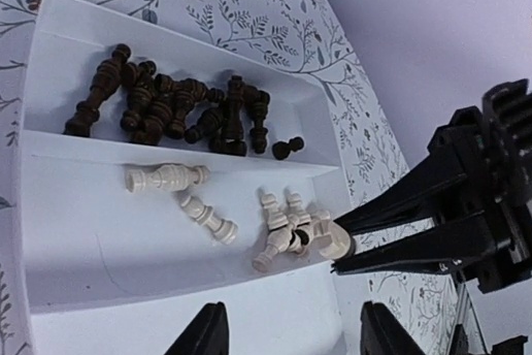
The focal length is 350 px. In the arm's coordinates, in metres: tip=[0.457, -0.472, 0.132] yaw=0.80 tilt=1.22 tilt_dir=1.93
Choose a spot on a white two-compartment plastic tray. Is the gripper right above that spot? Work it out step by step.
White two-compartment plastic tray: at (122, 268)
Going straight down, the gripper lands at: (124, 314)
Offset right in the image ≈ -0.005 m
Offset up in the image ≈ 0.026 m
Image right, in the arm's axes = (cos(yaw), sin(yaw)) = (cos(0.80), sin(0.80)) = (0.697, 0.717)
Image up, in the arm's axes = (-sin(yaw), cos(yaw)) = (-0.717, 0.697)
Move = offset right × image right + offset up × image up = -0.005 × (0.697, 0.717) + 0.026 × (-0.717, 0.697) = (-0.022, 0.015) m
Goal = tip + move = (0.457, -0.472) + (-0.022, 0.015) = (0.435, -0.457) m
Length of the move = √((-0.022)² + 0.015²) = 0.027 m
Lined up (within 0.02 m)? 0.027 ≥ 0.02, so no
